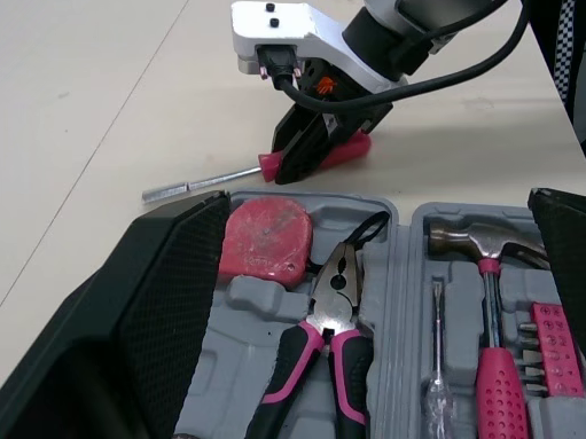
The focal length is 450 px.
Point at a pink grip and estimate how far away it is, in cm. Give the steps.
Pixel: (501, 409)
Endpoints: (477, 394), (522, 392)
Size in pixels = √((522 - 477)² + (394 - 392)²) = 45 px
True size ≈ 2.1 cm
Distance from the camera = focal length × true size / size in pixels = 450 × 2.1 / 45 = 21.0 cm
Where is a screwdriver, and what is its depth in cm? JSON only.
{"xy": [356, 147], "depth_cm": 33.5}
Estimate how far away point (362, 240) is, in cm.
27.9
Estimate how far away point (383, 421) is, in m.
0.204
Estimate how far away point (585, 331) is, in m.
0.081
